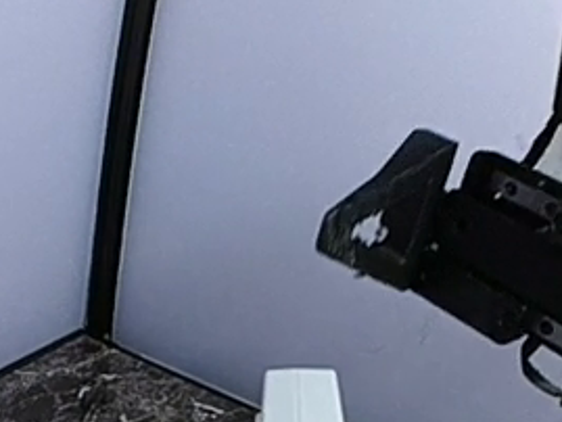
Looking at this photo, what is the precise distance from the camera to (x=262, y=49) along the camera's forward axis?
0.86 m

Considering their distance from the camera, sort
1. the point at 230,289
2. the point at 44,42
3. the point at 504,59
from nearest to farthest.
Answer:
the point at 504,59 → the point at 44,42 → the point at 230,289

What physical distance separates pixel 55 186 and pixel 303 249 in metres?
0.32

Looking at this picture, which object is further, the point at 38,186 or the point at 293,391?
the point at 38,186

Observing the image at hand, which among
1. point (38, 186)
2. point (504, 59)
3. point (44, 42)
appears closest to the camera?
point (504, 59)

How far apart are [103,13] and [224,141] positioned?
22.6 centimetres

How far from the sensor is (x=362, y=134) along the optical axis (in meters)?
0.82

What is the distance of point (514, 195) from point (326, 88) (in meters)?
0.57

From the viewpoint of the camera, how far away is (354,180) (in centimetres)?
83.7

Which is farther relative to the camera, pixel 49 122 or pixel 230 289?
pixel 230 289

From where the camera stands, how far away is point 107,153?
96.0cm

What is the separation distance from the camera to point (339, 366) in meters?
0.89

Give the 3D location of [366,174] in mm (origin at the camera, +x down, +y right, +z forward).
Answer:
(-43, 99, 828)

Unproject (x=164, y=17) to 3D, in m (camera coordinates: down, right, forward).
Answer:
(-0.255, -0.152, 0.913)

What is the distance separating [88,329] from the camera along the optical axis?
101.7 cm

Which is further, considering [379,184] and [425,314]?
[425,314]

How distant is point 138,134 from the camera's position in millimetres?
961

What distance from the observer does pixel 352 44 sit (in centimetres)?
81.0

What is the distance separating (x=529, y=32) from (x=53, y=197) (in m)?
0.60

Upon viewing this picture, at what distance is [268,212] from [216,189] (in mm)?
79

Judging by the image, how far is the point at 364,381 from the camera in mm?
876

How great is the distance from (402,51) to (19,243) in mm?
507

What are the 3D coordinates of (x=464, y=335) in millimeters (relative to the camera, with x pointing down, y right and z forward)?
(142, 215, 808)
